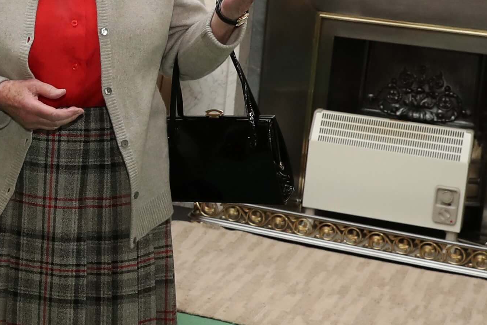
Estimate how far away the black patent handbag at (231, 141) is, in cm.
183.3
